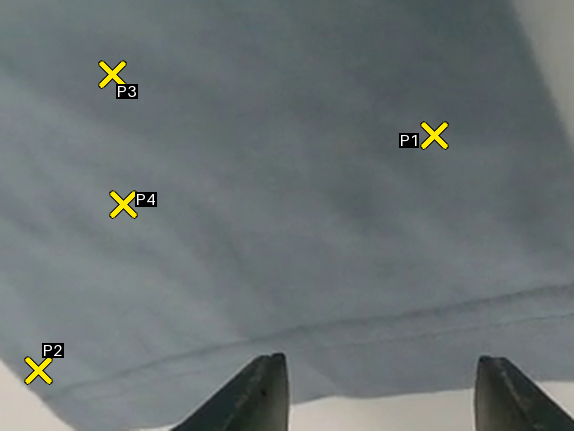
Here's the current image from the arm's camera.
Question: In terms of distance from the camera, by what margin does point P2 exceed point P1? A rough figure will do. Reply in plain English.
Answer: Behind point P1, at a greater camera distance, sits point P2, by 11 cm.

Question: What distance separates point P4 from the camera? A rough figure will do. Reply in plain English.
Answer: The camera sees point P4 at a depth of 22 cm.

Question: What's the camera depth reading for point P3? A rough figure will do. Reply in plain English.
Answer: From the lens, point P3 is about 20 cm away.

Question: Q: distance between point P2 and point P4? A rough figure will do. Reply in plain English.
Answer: Going straight from point P2 to point P4 covers 9 cm.

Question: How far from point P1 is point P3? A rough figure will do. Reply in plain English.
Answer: The vector from point P3 to point P1 has a length of 8 cm.

